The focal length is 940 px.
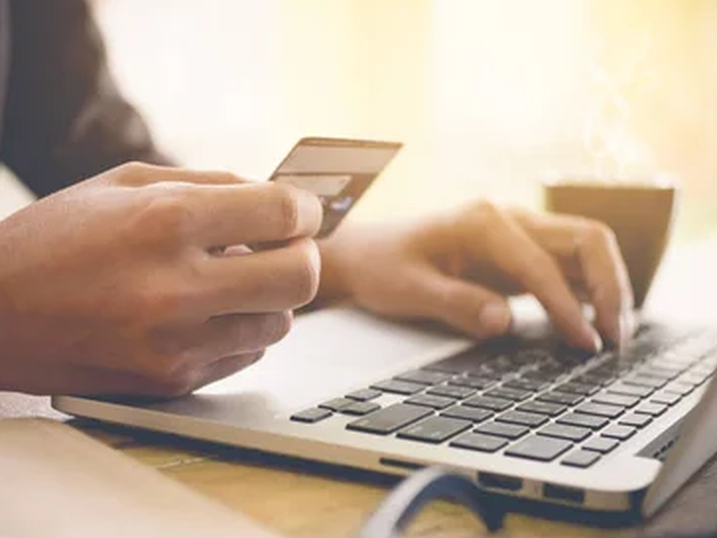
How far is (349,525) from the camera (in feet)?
1.30

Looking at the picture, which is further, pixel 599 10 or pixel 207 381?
pixel 599 10

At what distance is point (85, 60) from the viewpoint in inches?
46.0

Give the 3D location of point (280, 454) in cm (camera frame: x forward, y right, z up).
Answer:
(47, -4, -9)

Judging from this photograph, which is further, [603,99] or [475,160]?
[475,160]

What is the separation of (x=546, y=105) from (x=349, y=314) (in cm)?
184

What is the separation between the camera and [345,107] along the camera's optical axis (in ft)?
8.08

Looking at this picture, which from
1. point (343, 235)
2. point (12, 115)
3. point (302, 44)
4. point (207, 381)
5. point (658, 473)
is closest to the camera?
point (658, 473)

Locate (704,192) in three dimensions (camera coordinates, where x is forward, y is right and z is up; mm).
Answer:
(2338, 824, 183)

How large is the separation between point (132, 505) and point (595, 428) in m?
0.25

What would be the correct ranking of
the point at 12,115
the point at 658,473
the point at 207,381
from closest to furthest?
the point at 658,473, the point at 207,381, the point at 12,115

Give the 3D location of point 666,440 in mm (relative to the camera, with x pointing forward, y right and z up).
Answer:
(479, 152, -85)

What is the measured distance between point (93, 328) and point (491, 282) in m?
0.47

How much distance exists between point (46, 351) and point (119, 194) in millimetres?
95

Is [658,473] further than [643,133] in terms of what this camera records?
No

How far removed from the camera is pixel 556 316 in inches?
28.9

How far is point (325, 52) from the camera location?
2.40 meters

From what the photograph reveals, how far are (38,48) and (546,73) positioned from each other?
1.68 m

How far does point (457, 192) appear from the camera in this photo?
8.18 feet

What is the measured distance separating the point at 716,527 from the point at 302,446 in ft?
0.62

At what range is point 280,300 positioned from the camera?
20.0 inches

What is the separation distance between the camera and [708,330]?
0.85m

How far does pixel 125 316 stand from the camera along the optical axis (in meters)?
0.48
